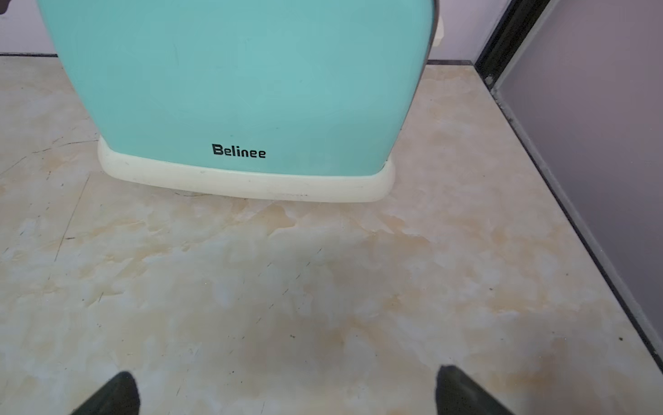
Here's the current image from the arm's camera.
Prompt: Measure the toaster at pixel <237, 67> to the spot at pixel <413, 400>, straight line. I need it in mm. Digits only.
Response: 244

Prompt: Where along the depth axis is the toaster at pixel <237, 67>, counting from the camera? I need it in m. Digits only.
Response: 0.191

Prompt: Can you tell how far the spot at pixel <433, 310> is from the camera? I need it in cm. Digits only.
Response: 26.5

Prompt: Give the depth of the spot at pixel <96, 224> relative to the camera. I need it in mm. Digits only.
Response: 245

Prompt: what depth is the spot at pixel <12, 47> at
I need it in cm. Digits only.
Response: 35.9

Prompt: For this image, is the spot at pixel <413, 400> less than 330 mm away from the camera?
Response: Yes.

